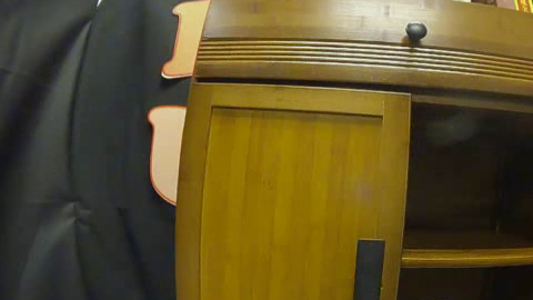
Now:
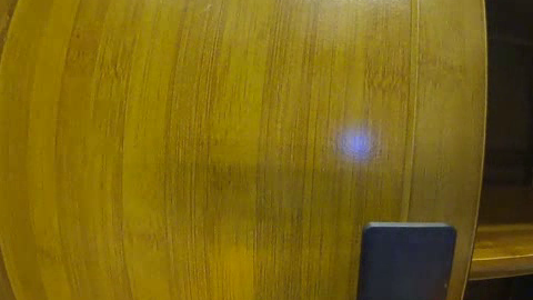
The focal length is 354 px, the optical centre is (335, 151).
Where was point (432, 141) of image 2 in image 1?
[383, 213]
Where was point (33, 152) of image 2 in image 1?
[226, 212]
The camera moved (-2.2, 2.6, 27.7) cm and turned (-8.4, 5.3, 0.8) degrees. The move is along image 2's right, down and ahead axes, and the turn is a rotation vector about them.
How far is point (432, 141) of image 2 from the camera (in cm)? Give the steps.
Same point in image 1: (383, 213)
Lens distortion: too large to triangulate
Depth by eye ~ 14.5 cm
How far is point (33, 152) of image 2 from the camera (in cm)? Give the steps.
Same point in image 1: (226, 212)
Lens distortion: too large to triangulate
Depth by eye ~ 12.8 cm
